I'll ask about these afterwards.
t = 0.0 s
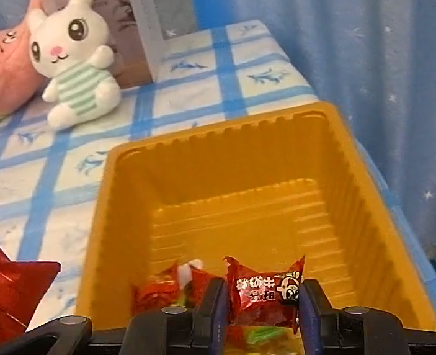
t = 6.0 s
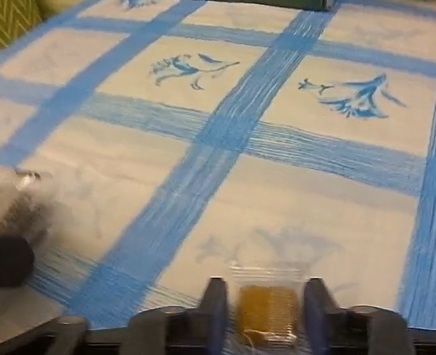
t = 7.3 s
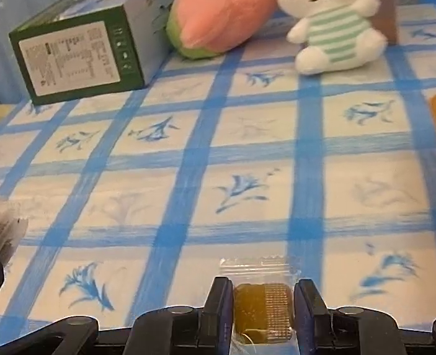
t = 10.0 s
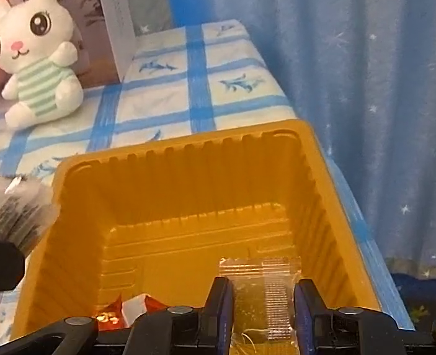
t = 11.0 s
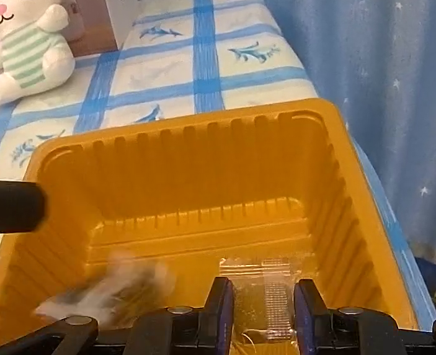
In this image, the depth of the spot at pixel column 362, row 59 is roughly 74 cm.
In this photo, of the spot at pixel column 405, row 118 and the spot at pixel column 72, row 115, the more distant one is the spot at pixel column 405, row 118.
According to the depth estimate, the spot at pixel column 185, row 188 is 33 cm from the camera.
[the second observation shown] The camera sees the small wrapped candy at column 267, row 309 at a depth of 14 cm.
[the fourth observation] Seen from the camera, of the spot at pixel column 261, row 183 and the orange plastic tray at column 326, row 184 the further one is the spot at pixel column 261, row 183.
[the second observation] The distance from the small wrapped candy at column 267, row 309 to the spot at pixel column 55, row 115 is 21 cm.
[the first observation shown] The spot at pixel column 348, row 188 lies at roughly 34 cm from the camera.
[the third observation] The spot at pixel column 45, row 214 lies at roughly 47 cm from the camera.
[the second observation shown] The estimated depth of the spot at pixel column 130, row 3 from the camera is 42 cm.
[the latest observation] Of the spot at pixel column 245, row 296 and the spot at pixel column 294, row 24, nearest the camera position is the spot at pixel column 245, row 296.
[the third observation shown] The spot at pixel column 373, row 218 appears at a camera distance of 36 cm.
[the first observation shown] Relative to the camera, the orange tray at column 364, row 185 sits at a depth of 32 cm.
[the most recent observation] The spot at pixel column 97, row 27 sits 54 cm from the camera.
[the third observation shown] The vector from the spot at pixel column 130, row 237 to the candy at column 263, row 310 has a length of 29 cm.
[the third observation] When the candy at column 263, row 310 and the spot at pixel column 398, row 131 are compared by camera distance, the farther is the spot at pixel column 398, row 131.
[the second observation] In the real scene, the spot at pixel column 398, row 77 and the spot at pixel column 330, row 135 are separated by 8 cm, point to point.
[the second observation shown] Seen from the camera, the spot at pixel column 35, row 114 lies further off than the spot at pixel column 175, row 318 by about 19 cm.
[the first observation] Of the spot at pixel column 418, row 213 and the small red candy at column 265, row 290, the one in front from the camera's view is the small red candy at column 265, row 290.
